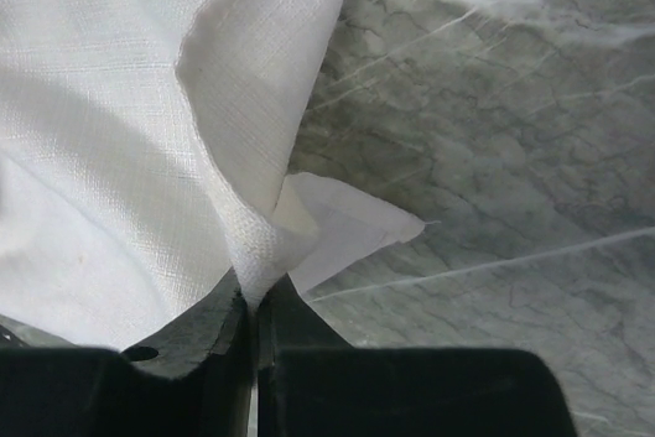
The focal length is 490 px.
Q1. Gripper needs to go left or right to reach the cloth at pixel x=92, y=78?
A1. It's left for the cloth at pixel x=92, y=78.

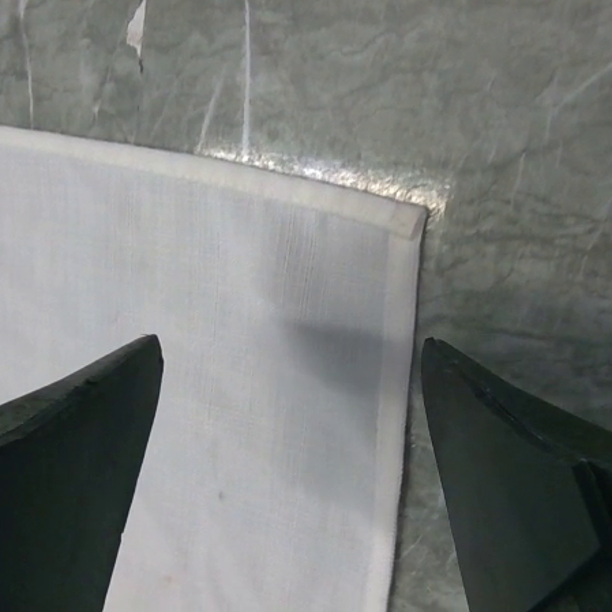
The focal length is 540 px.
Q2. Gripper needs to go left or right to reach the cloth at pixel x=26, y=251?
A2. It's left for the cloth at pixel x=26, y=251.

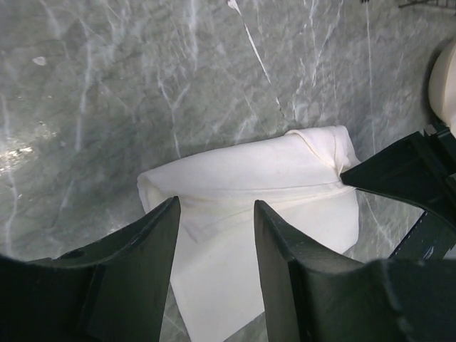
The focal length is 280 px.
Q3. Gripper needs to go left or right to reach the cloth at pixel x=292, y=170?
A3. It's right for the cloth at pixel x=292, y=170.

